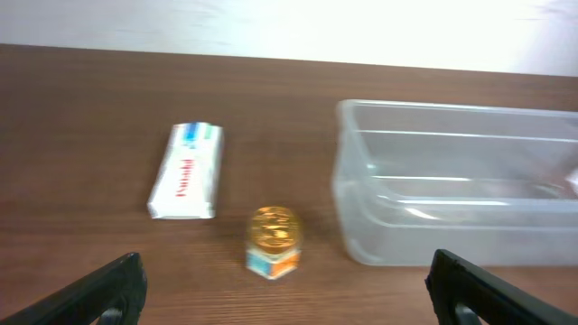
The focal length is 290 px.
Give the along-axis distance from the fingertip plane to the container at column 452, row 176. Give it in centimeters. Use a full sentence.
Measured along the approach axis, the fingertips are short of the container at column 452, row 176 by 24.9 centimetres.
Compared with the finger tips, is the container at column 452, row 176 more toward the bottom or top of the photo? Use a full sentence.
The container at column 452, row 176 is nearer the top of the photo than the finger tips.
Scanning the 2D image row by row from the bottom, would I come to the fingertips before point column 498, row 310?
No.
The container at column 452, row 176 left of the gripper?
no
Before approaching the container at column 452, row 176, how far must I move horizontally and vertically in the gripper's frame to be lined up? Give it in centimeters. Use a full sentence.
The in-plane displacement from the gripper axis to the container at column 452, row 176 amounts to 20.3 centimetres to the right and 10.3 centimetres down.
